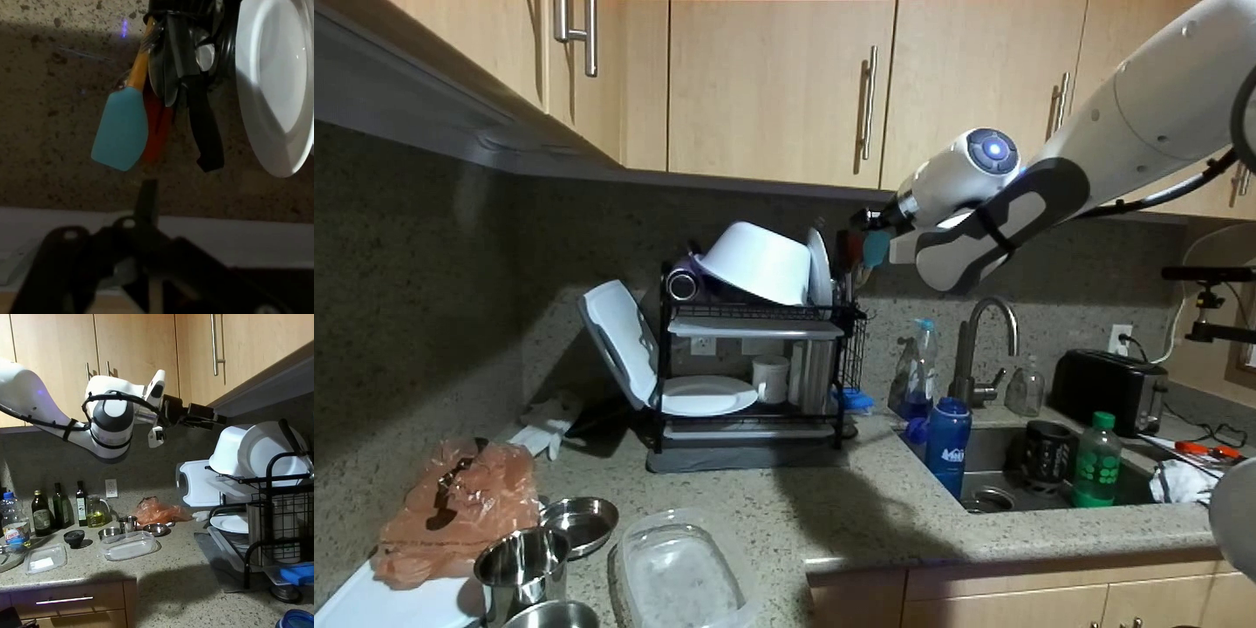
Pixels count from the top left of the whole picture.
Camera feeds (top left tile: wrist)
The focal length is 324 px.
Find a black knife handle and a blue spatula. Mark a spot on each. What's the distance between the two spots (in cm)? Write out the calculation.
Black knife handle: pixel (206, 123), depth ≈ 35.7 cm
Blue spatula: pixel (121, 128), depth ≈ 35.7 cm
Gap across the image ≈ 9.3 cm
Depth gap = 35.7 - 35.7 = 0.0 cm
Straight-line distance = √(gap across the image² + depth gap²) = √(9.3² + 0.0²) = 9.3 cm
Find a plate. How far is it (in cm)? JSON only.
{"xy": [281, 66], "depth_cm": 34.1}
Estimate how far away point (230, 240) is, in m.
0.465
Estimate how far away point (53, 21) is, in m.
0.466
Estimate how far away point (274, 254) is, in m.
0.438
